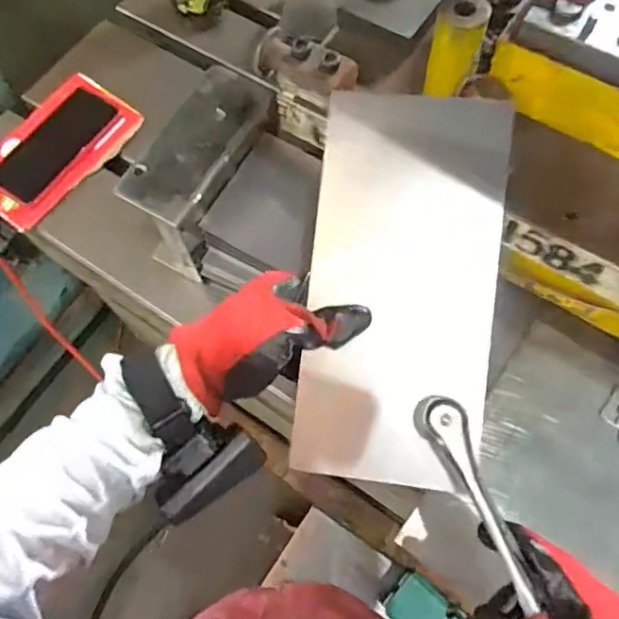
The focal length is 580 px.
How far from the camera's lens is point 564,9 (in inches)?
17.84

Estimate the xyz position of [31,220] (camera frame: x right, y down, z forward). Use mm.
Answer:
(-314, -101, 654)

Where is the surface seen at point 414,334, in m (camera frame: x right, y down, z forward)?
(0.069, 0.016, 0.380)

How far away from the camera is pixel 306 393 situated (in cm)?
38.3

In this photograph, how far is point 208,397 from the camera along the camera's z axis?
360 millimetres

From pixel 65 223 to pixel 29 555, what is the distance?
1.641 feet

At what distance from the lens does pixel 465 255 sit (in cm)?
37.9

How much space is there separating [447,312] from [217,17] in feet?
1.885

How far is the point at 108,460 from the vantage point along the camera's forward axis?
0.333 m

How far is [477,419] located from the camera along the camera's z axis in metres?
0.368

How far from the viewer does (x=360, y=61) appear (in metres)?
0.559

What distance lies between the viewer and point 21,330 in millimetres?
1426

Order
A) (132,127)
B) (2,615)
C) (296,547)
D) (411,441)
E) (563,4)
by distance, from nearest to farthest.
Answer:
1. (2,615)
2. (411,441)
3. (563,4)
4. (132,127)
5. (296,547)

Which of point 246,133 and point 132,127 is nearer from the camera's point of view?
point 246,133

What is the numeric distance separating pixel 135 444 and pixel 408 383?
6.85 inches

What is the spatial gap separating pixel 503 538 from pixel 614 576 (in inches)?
9.85

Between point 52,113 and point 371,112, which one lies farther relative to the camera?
point 52,113

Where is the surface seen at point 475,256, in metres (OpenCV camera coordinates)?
(0.108, -0.035, 0.378)

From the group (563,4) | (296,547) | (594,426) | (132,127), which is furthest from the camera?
(296,547)

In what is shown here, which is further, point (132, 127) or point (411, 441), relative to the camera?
point (132, 127)

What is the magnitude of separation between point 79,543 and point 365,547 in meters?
1.055

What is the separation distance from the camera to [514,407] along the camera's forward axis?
0.562m

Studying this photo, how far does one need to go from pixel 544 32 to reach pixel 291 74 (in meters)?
0.215
